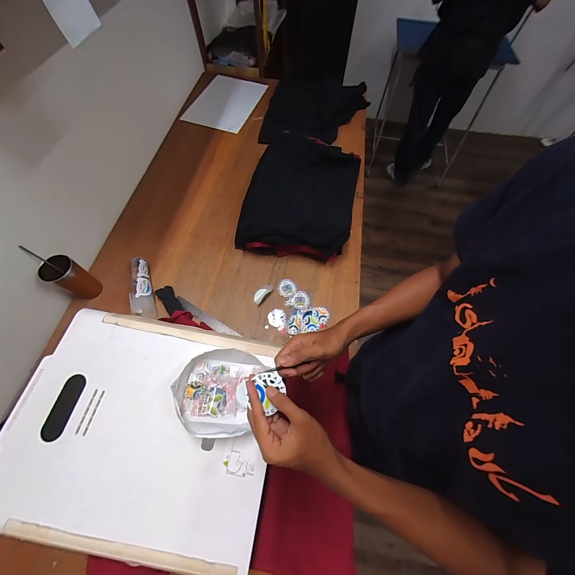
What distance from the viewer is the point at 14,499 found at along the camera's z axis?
43.4 centimetres

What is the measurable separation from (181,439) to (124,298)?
494mm

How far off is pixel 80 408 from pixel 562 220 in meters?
0.775

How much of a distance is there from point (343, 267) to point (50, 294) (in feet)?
3.592

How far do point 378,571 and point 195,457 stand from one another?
1.209 m

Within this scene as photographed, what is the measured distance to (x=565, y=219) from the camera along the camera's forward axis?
211 mm

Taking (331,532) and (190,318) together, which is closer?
(331,532)

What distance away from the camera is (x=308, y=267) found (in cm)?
84.8

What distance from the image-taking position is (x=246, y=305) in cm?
78.6

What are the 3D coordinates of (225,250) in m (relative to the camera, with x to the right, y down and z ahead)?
(-0.219, -0.128, 0.871)

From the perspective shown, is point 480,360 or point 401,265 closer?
point 480,360

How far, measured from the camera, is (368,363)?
1.626 feet

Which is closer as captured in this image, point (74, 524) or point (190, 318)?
point (74, 524)

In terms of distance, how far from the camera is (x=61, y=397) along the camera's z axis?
0.507 m

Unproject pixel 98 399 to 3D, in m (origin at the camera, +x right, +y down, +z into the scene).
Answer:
(-0.389, 0.231, 0.511)

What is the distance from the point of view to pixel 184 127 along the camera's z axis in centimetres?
110.9

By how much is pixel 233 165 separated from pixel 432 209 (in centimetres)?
173.1

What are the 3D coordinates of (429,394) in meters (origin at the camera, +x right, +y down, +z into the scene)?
(0.179, 0.135, 0.314)

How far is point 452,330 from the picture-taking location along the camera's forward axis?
1.015 ft

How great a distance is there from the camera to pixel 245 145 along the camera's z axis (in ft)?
3.583

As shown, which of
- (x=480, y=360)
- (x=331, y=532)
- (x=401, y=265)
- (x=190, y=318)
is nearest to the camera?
(x=480, y=360)

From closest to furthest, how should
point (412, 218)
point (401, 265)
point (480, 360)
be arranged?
point (480, 360) → point (401, 265) → point (412, 218)

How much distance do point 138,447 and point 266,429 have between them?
32.7cm
